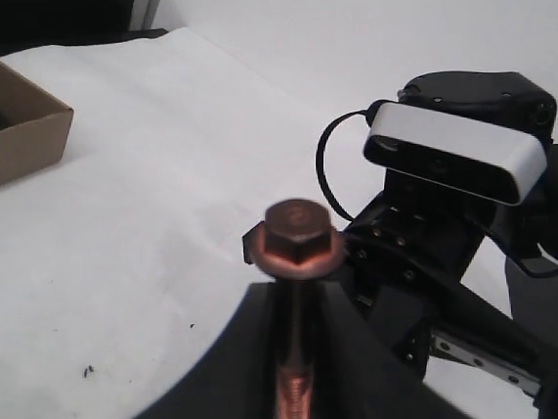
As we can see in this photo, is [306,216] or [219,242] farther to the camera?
[219,242]

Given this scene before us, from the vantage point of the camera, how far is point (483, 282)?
56.3 cm

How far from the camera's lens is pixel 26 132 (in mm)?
350

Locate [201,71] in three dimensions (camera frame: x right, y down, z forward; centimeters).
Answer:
(-11.2, -19.9, 69.3)

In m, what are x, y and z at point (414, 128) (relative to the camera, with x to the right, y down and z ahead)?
(0.059, -0.035, 0.206)

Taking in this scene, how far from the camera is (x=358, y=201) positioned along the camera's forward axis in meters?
0.583

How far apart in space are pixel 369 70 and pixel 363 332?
66.5 cm

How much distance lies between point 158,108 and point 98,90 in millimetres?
65

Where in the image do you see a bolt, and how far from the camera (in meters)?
(296, 241), 0.092 meters

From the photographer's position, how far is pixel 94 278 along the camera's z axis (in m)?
0.329

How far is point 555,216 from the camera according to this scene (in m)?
0.264

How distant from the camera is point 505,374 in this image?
0.204 meters

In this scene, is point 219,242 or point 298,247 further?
point 219,242

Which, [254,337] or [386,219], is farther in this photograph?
[386,219]

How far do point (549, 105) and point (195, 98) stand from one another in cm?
45.7

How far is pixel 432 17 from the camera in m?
0.641

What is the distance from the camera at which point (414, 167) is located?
0.216 metres

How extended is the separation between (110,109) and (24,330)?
0.939 feet
